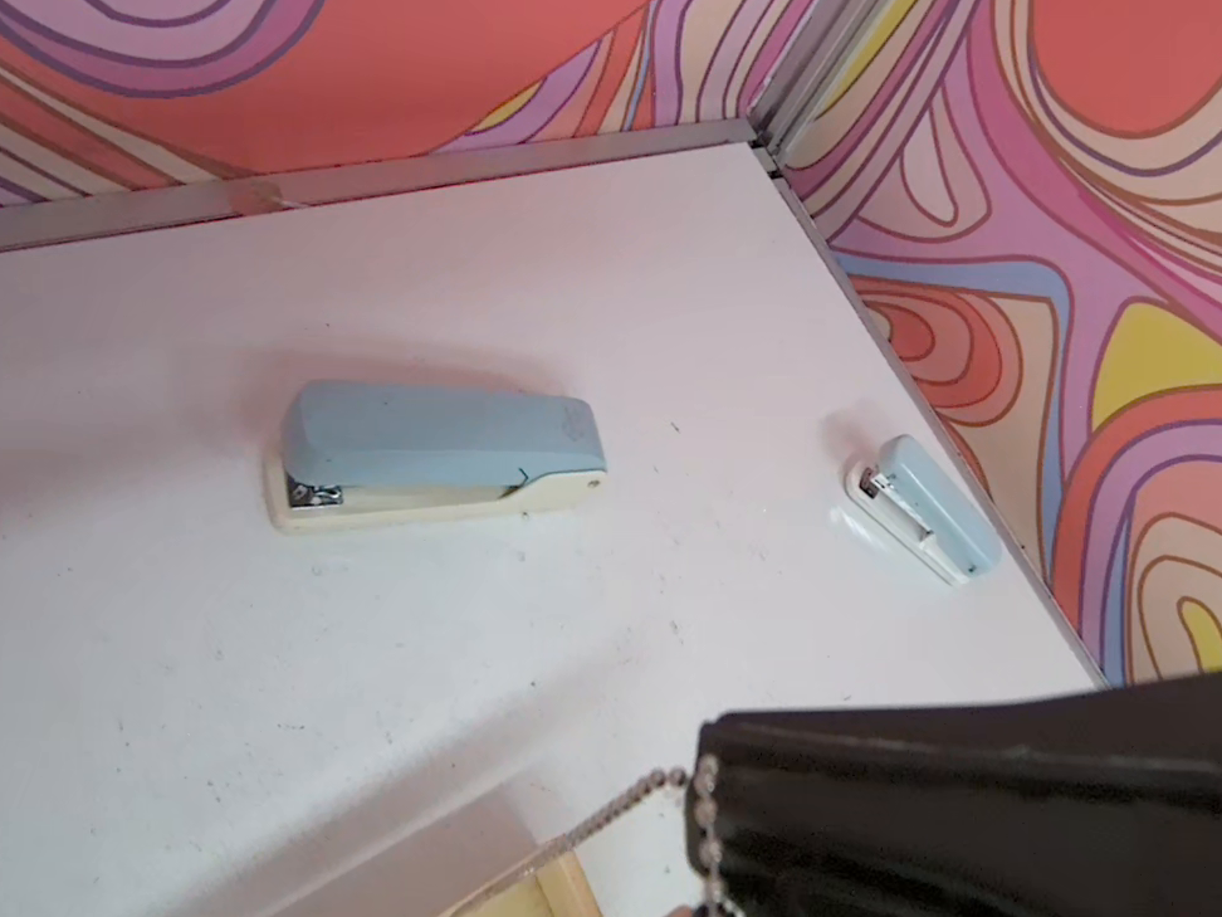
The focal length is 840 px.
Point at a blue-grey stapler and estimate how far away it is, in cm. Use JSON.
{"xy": [387, 449], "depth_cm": 34.8}
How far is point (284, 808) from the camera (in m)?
0.330
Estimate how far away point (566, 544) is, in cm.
43.8
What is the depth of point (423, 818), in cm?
35.3
